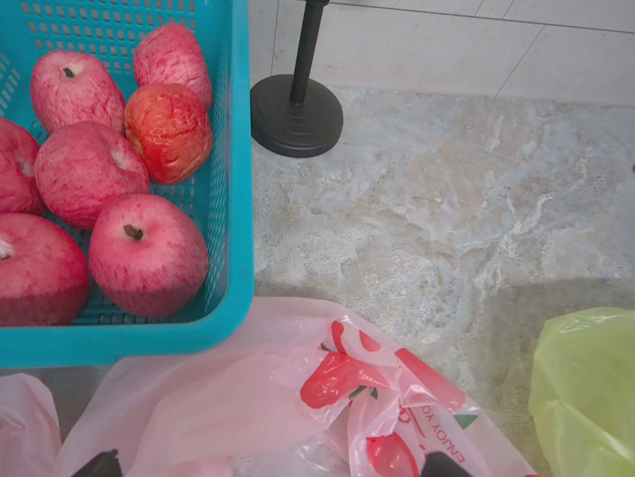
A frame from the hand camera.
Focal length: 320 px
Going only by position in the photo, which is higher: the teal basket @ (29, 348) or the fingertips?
The teal basket @ (29, 348).
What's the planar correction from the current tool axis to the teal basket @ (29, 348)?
Left: 0.105 m, then up: 0.003 m.
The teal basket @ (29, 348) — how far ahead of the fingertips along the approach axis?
About 0.046 m.
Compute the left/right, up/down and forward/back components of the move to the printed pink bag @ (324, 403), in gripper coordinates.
Right: 0.030 m, then down: 0.060 m, then forward: 0.076 m.
